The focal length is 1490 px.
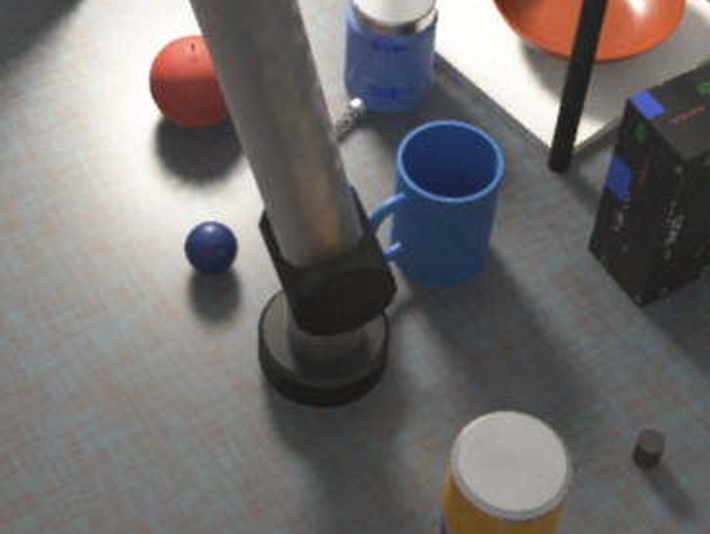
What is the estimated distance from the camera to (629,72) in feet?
4.078

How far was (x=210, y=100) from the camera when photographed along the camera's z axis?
3.799 feet

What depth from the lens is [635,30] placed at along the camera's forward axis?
4.148ft

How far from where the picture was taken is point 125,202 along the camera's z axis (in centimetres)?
115.4
